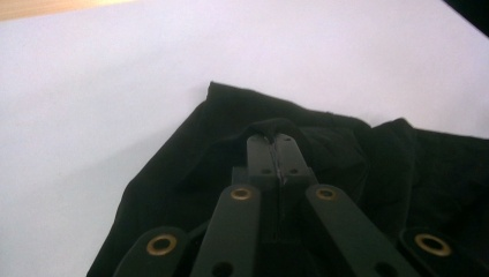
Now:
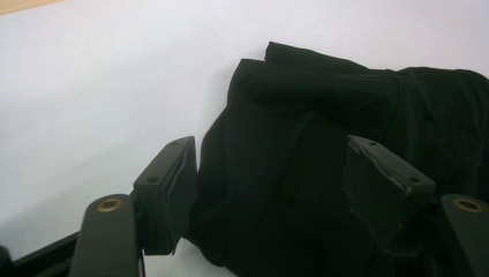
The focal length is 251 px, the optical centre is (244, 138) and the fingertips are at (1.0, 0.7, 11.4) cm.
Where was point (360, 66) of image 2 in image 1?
[299, 107]
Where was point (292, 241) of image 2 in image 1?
out of view
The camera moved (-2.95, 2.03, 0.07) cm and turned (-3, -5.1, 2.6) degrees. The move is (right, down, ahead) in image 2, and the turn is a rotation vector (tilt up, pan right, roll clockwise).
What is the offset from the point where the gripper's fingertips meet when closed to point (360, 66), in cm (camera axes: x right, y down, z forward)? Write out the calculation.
Match in image 1: (299, 107)
Lens distortion: small
Corrected for the turn = (299, 107) rotated by (3, 5.1, -2.6) degrees = (322, 90)
Parallax in x = 322 - 360 = -38 px
Pixels from centre = 322 - 244 = 78 px
Depth = (focal length * move right - pixels from centre * move ahead) / parallax = (251 * (-2.95) - 78 * 0.07) / (-38) = (-740.45 - 5.46) / (-38) = -745.91 / (-38) = 19.6 cm
Right of the camera = (x - centre x) * depth / focal length = (360 - 244) * 19.6 / 251 = 9.1 cm
Down from the camera = (y - centre y) * depth / focal length = (66 - 138) * 19.6 / 251 = -5.6 cm
From the fingertips = (right, down, depth) - fingertips = (9.1, -5.6, 19.6) - (1.0, 0.7, 11.4) = (8.1, -6.3, 8.2) cm
Between the fingers? no
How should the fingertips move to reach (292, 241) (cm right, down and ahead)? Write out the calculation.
Match in image 1: out of view, so can't triangulate
Depth by eye ≈ 13.0 cm
Right of the camera = (x - centre x) * depth / focal length = (292 - 244) * 13.0 / 251 = 2.5 cm
Down from the camera = (y - centre y) * depth / focal length = (241 - 138) * 13.0 / 251 = 5.3 cm
From the fingertips = (right, down, depth) - fingertips = (2.5, 5.3, 13.0) - (1.0, 0.7, 11.4) = (1.5, 4.6, 1.6) cm
Between the fingers? no
